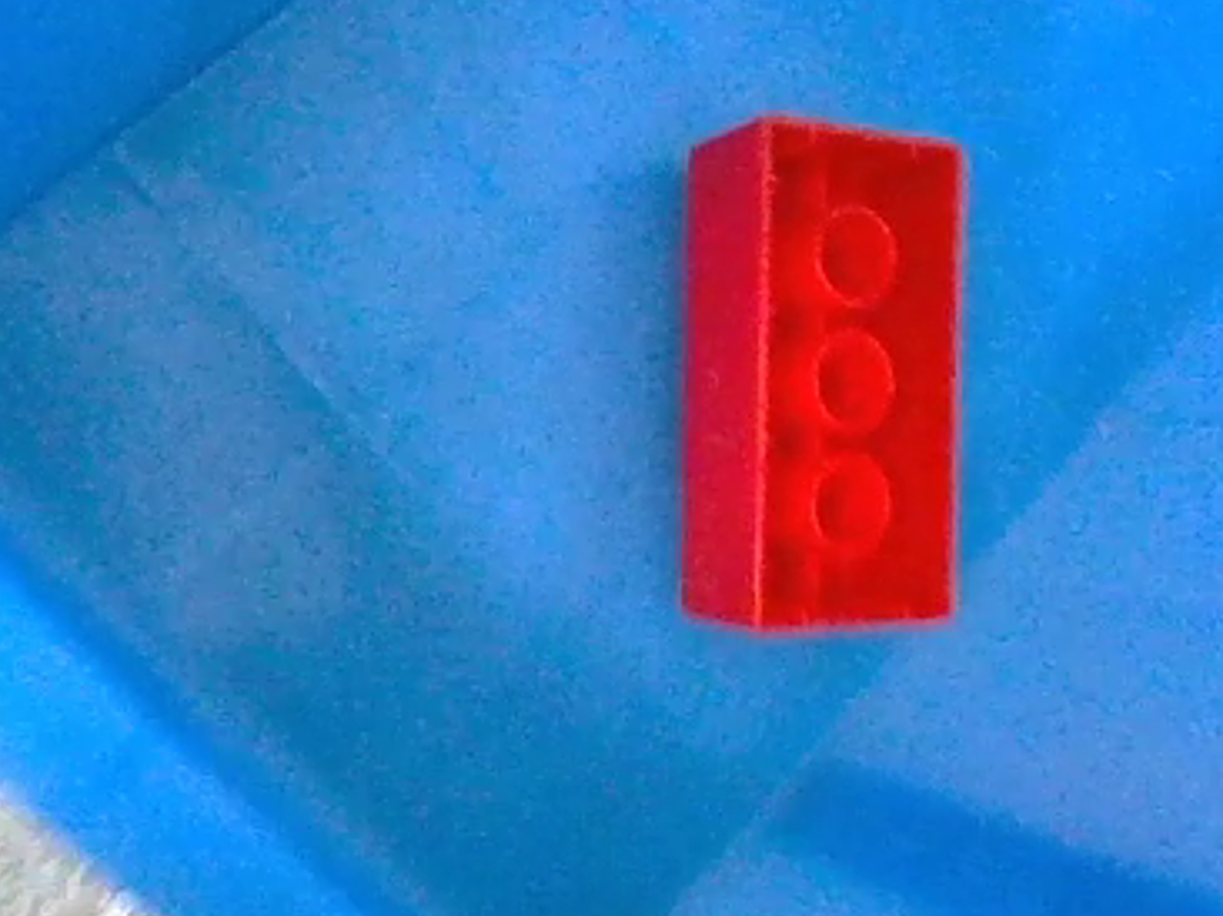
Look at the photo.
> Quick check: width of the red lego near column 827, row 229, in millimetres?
The red lego near column 827, row 229: about 35 mm.
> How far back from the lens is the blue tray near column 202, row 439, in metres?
About 0.156 m.
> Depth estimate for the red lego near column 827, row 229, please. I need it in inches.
Roughly 6.7 in from the viewpoint.
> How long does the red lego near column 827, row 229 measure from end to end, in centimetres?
6.4 cm, roughly.
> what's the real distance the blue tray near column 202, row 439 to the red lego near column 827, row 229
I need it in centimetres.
Straight line: 8.3 cm.
